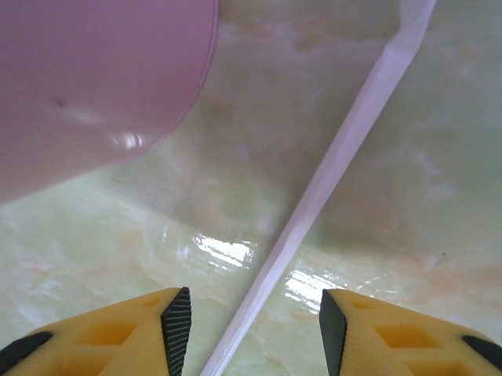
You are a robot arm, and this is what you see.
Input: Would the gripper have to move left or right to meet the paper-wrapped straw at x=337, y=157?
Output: Right
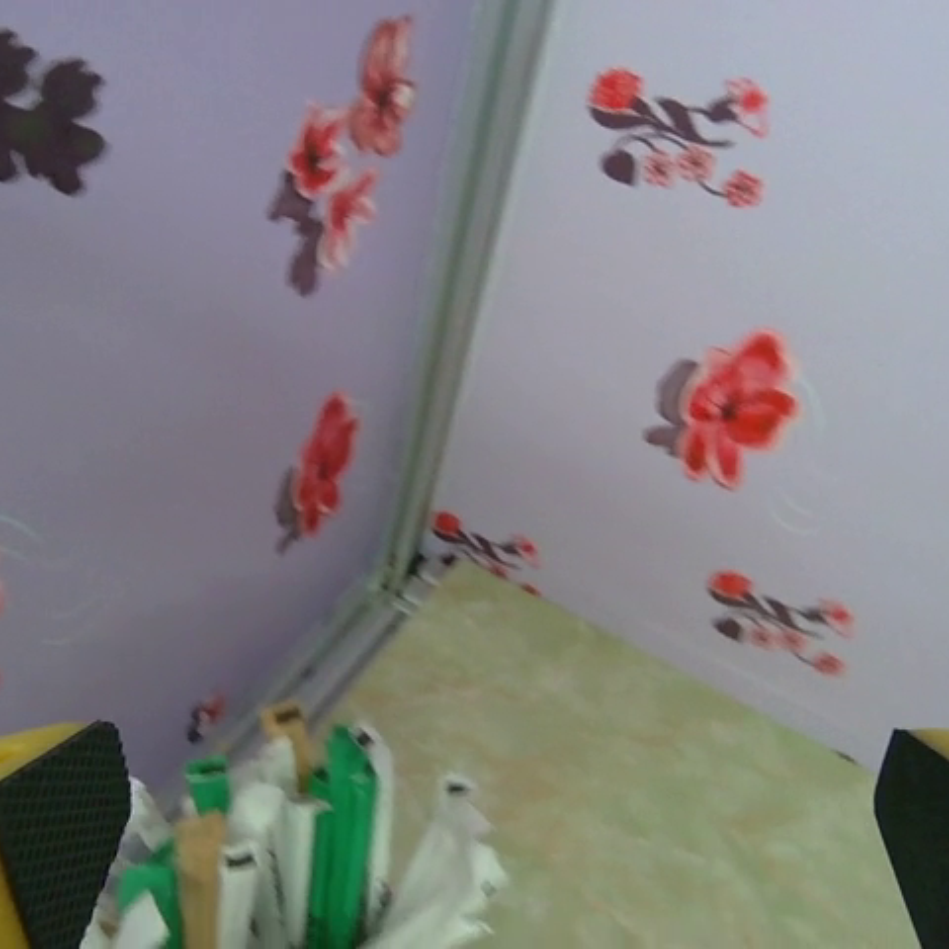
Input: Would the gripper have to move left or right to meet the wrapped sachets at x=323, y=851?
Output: Left
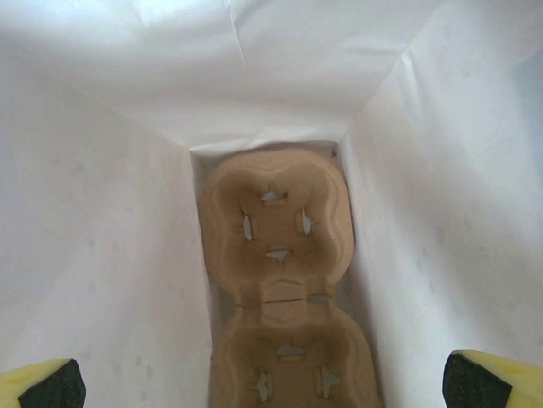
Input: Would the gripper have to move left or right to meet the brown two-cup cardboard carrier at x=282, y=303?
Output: Right
